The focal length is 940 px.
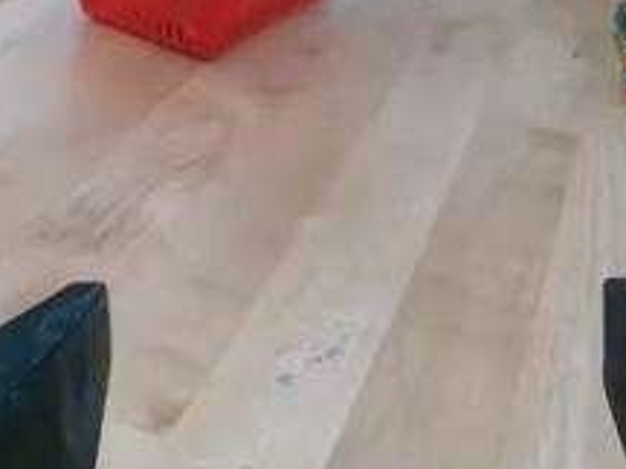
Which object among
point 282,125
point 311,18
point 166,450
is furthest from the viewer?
point 311,18

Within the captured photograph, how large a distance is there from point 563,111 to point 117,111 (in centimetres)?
21.8

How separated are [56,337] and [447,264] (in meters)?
0.283

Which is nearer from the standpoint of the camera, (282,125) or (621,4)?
(282,125)

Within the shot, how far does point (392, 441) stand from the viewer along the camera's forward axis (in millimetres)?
291

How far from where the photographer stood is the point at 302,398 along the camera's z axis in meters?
0.301

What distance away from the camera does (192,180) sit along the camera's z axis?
389 millimetres

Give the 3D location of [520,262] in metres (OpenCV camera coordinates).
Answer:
(0.079, 0.010, 0.368)

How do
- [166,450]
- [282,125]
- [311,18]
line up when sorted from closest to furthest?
[166,450] < [282,125] < [311,18]

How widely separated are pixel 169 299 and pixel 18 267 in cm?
5.7

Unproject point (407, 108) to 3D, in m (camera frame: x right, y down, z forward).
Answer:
(0.045, -0.061, 0.453)

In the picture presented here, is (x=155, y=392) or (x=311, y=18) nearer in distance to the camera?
(x=155, y=392)

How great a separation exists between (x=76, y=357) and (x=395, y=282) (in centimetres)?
26.3

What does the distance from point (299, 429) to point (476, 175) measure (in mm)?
167

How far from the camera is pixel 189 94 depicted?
44.6 cm

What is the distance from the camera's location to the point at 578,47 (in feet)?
1.736

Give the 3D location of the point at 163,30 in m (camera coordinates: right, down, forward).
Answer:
(-0.076, -0.103, 0.466)

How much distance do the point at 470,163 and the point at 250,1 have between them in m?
0.150

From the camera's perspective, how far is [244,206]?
0.377 meters

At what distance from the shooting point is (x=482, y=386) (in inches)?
12.37

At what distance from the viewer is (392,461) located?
28.5cm

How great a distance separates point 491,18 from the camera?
0.547 m
